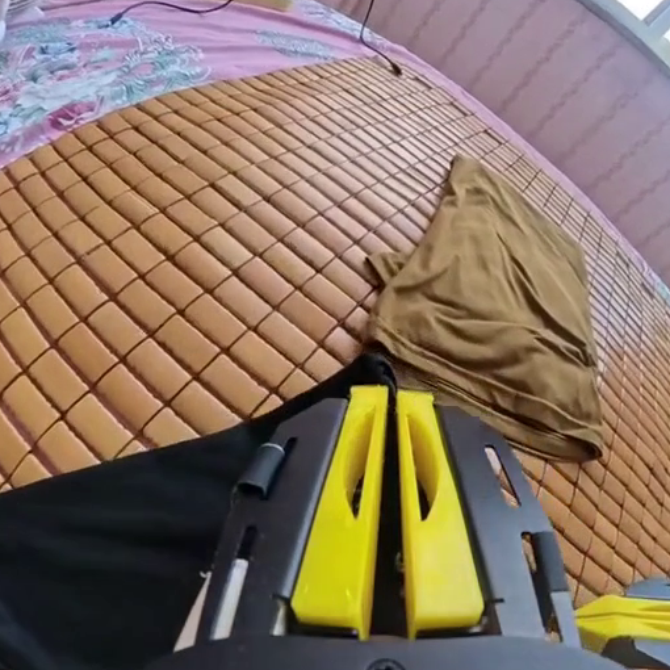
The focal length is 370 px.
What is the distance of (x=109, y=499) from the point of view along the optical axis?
0.180 m

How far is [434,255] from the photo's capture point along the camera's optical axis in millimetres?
326

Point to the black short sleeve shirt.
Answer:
[28,585]

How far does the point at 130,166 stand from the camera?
297 millimetres

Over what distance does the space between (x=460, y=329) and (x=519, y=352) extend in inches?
2.39

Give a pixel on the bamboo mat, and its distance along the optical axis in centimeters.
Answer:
(107, 243), 25.4 centimeters

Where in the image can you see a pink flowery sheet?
(41, 72)

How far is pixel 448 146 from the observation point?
0.503 m

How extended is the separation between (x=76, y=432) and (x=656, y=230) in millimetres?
1546

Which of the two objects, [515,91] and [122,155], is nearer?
[122,155]

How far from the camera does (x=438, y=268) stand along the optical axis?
1.049 feet

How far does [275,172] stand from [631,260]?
2.263 ft

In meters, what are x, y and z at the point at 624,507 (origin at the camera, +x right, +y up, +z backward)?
(0.300, -0.175, -0.278)

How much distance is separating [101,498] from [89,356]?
0.284 ft

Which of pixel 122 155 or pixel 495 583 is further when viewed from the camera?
pixel 122 155

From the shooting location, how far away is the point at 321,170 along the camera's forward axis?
36.9 cm

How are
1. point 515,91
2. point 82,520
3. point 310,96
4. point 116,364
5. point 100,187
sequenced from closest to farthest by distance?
point 82,520 < point 116,364 < point 100,187 < point 310,96 < point 515,91

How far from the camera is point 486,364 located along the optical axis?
0.290 meters

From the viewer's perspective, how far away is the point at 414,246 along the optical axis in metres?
0.351

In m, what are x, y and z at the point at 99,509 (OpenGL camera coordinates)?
(-0.139, -0.092, -0.175)
